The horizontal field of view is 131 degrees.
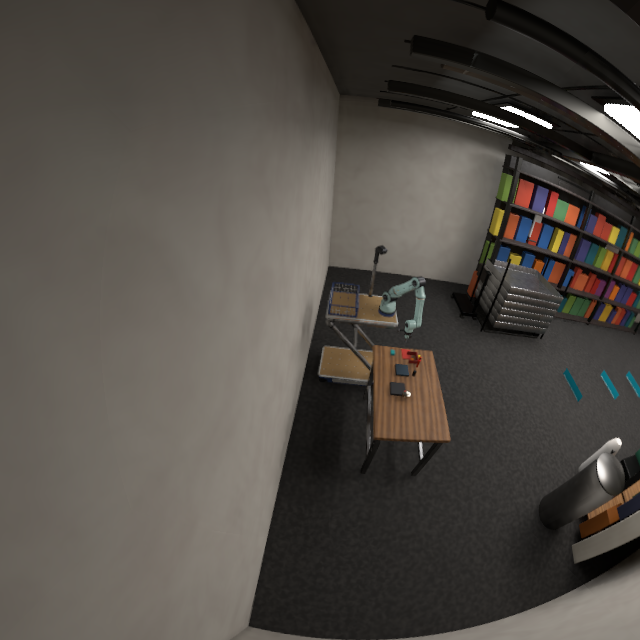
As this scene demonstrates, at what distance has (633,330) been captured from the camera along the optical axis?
4358 mm

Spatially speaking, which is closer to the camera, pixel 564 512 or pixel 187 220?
pixel 187 220

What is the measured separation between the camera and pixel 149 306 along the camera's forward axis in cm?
46.2

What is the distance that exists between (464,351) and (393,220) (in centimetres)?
270.3

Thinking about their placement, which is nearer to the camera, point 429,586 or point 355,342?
point 429,586

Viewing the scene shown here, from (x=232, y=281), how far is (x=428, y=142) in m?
4.743

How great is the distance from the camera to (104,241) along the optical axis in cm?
32.0

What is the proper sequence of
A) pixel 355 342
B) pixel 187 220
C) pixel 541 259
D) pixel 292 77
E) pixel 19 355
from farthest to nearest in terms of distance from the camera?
pixel 541 259, pixel 355 342, pixel 292 77, pixel 187 220, pixel 19 355

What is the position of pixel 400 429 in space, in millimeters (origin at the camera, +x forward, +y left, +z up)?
(1889, -591, -803)

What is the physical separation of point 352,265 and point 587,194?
5.219m

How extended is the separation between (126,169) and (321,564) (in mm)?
2568

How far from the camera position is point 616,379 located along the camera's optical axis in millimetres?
3126

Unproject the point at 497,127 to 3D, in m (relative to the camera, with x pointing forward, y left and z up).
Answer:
(2.307, -2.121, 2.300)

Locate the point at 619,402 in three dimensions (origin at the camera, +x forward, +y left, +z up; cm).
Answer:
(270.3, -524.8, -144.6)

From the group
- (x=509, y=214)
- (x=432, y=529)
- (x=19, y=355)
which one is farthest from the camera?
(x=509, y=214)

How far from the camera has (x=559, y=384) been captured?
10.364ft

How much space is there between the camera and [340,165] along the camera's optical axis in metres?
4.402

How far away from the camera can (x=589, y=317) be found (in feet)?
14.564

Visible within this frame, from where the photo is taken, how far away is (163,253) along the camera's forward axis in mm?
483

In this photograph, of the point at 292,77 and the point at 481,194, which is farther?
the point at 481,194

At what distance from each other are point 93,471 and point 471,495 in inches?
115.63

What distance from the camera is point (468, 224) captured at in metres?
4.667

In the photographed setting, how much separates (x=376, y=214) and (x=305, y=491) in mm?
4560
